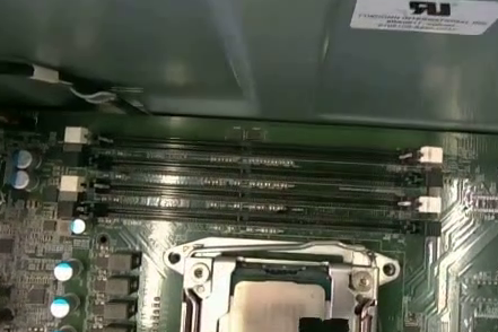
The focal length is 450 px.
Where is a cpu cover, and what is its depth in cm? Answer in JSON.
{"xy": [280, 261], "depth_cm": 19.2}
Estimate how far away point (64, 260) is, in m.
0.195
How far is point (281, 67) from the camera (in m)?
0.134
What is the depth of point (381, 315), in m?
0.195
